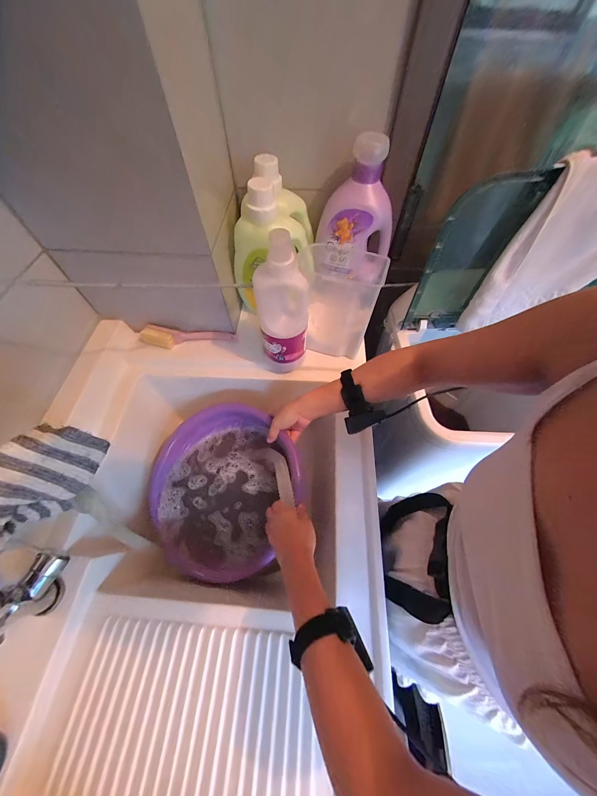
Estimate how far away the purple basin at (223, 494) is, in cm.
55.5
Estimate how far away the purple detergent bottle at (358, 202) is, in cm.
57.6
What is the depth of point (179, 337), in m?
0.604
